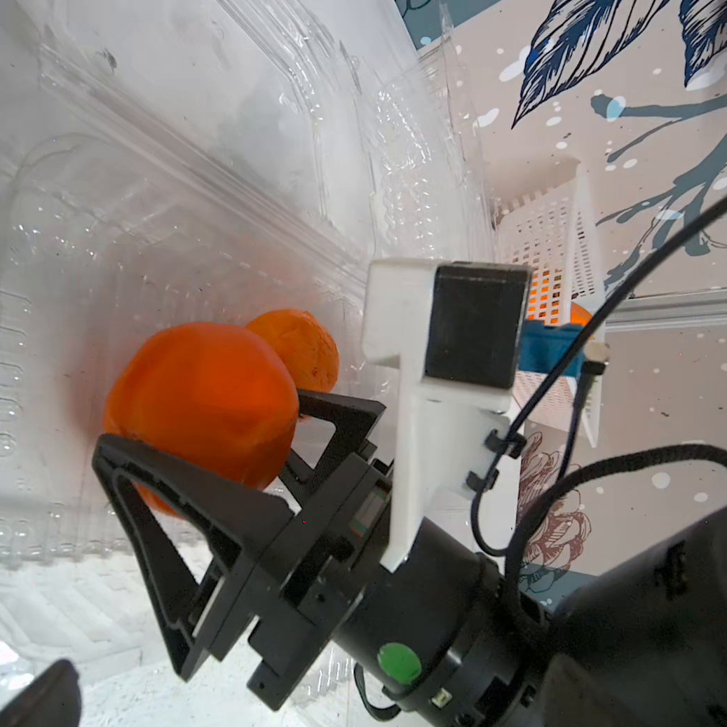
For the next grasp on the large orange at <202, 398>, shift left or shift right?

left

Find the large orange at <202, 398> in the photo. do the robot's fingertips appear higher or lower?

lower

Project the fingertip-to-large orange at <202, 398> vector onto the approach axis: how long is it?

about 85 mm

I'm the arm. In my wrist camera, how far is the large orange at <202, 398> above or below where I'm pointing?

up 18 mm

